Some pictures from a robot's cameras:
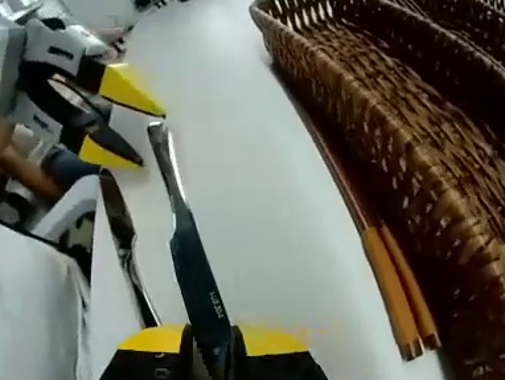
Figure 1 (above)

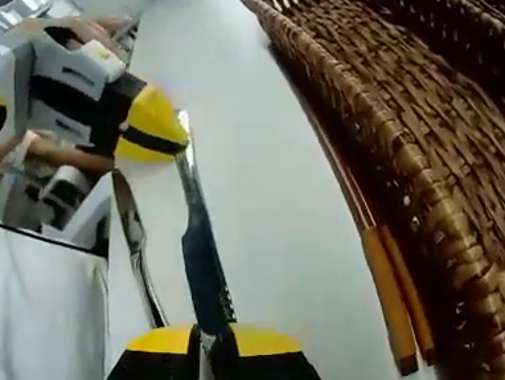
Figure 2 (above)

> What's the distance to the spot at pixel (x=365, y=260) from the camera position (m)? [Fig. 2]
roughly 0.109 m
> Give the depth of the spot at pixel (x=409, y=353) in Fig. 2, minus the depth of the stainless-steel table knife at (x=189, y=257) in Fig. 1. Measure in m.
-0.072 m
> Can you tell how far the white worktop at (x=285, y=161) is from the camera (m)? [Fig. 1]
roughly 0.165 m
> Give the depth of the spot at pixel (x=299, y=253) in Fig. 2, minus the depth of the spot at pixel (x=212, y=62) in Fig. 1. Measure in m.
-0.149 m
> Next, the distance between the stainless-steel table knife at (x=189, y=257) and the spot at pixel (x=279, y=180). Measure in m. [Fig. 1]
roughly 0.066 m
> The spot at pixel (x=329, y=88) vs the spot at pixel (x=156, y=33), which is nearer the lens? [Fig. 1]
the spot at pixel (x=329, y=88)
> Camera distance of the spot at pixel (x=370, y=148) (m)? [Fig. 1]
roughly 0.120 m
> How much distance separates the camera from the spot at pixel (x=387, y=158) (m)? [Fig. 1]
roughly 0.105 m
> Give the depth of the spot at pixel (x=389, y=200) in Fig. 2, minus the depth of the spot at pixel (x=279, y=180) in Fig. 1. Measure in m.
-0.051 m
